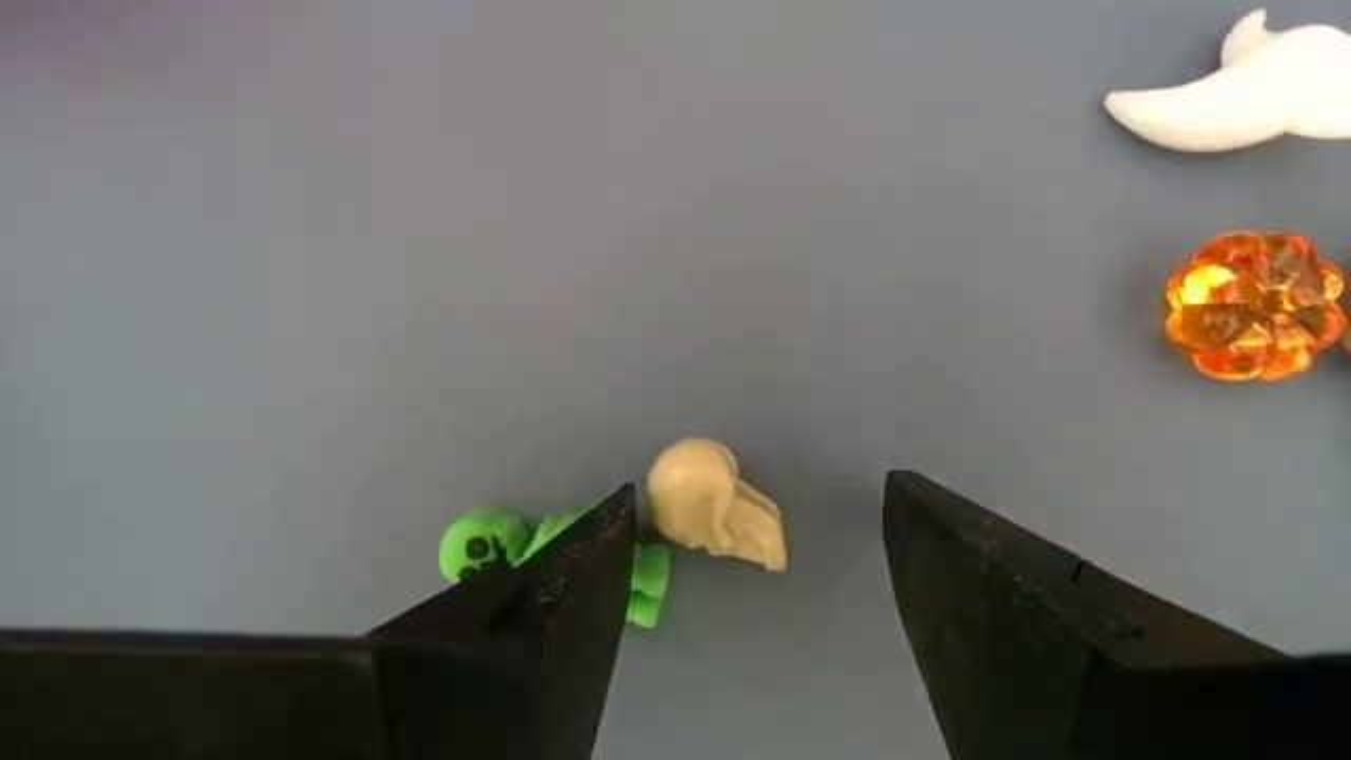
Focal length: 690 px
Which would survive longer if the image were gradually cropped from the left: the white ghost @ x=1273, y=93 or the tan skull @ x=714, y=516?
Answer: the white ghost
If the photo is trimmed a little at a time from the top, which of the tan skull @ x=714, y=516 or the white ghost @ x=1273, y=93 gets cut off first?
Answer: the white ghost
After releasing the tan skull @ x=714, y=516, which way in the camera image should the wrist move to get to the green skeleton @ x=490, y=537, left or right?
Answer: left
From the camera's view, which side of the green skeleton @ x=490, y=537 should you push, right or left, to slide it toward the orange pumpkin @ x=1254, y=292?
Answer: left
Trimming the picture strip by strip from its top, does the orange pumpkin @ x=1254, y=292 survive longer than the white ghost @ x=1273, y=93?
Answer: yes
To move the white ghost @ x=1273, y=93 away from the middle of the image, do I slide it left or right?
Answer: right
